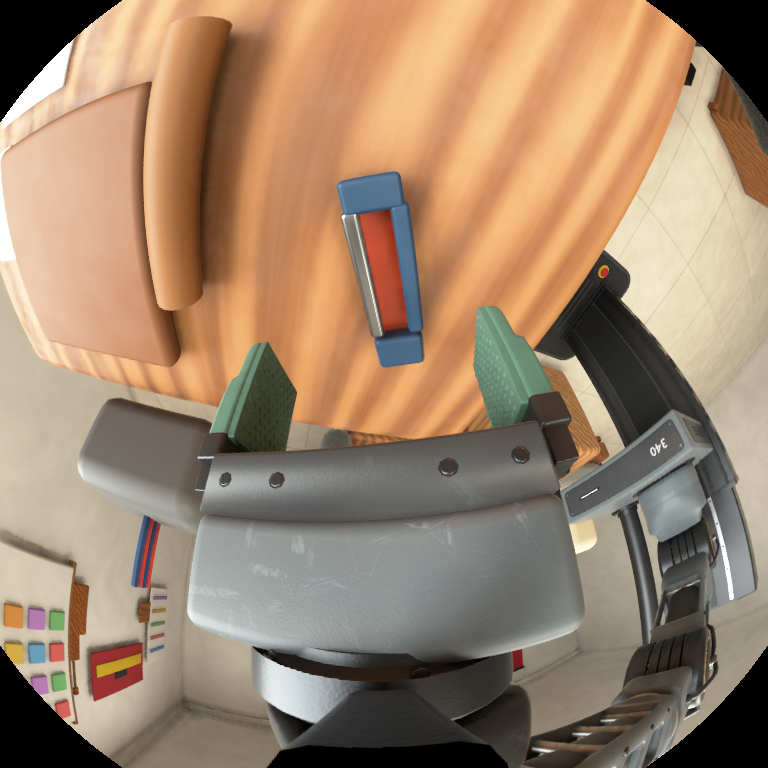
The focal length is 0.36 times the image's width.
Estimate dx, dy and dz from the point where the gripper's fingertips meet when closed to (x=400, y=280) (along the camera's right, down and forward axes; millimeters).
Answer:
(15, -52, 39)

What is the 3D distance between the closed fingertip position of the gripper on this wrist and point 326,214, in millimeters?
93

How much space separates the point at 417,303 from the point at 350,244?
0.179 feet

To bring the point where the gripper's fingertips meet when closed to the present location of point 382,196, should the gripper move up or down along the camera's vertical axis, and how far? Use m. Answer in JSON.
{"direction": "up", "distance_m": 0.078}

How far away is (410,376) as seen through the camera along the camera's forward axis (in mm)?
252

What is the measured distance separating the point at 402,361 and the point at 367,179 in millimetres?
127

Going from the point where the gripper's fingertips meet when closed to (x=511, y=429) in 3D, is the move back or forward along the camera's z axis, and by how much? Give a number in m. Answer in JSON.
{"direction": "back", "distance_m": 0.066}

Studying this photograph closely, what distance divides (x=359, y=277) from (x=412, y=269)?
0.030 meters

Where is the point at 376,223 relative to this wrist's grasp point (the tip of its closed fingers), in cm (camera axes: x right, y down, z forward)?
(0.0, -7.7, 1.0)

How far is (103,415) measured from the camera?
220 mm

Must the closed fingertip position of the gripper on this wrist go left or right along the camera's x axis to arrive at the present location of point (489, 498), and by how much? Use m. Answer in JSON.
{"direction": "right", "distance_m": 0.027}

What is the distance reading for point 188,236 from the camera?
0.119 m

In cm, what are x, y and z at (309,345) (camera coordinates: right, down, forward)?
(-6.0, -3.1, 22.0)

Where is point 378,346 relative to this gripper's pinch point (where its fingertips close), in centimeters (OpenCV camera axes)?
(0.0, -1.2, 6.3)

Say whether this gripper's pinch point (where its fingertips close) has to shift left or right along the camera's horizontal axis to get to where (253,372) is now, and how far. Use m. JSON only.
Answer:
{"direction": "left", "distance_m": 0.050}

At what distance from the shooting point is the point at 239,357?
0.741ft

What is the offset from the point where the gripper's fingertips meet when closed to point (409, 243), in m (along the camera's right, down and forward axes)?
(0.018, -0.060, 0.005)

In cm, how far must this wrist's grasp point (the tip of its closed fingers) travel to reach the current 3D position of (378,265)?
6.6

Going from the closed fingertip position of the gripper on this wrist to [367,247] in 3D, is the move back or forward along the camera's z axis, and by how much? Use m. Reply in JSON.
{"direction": "forward", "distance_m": 0.022}

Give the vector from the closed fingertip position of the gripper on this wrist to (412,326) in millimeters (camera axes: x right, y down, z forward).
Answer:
(23, -23, 48)
